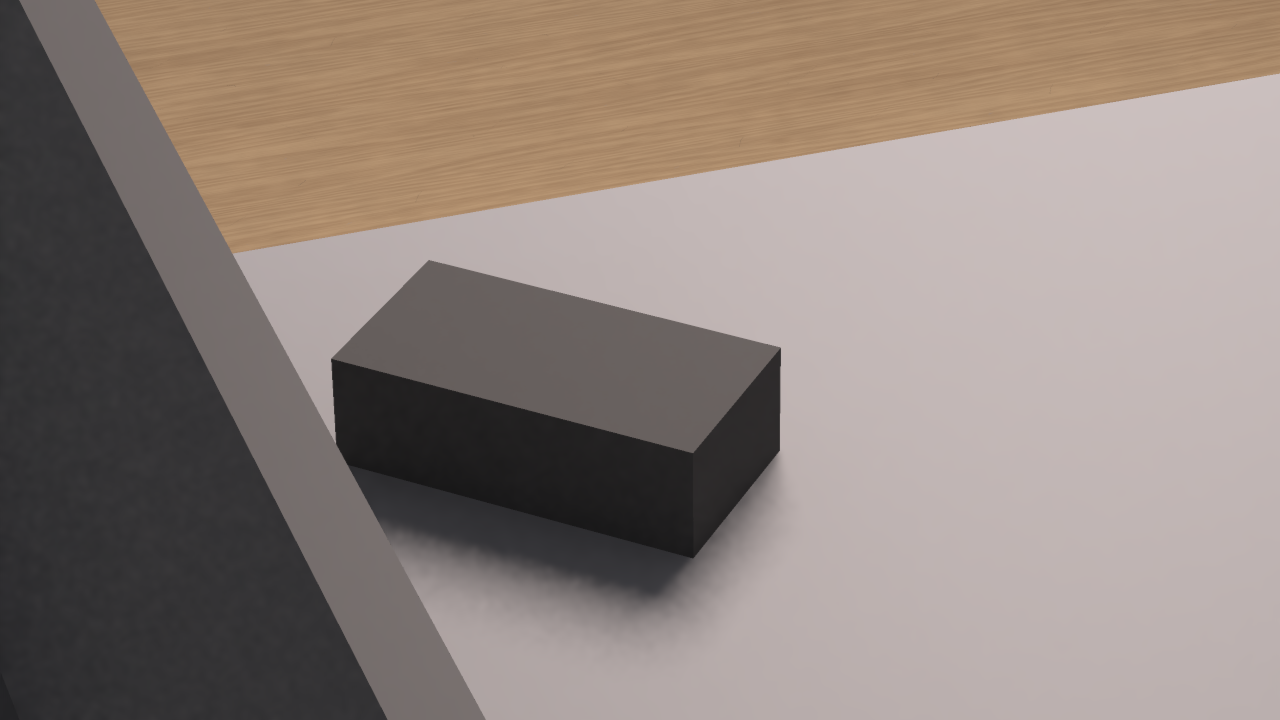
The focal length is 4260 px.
The depth of the block at <558, 406> is 74.8 cm.
The camera depth at the point at <10, 222> is 60.8 cm.
Looking at the point at <492, 49> and the point at <627, 351>, the one further back is the point at <492, 49>.
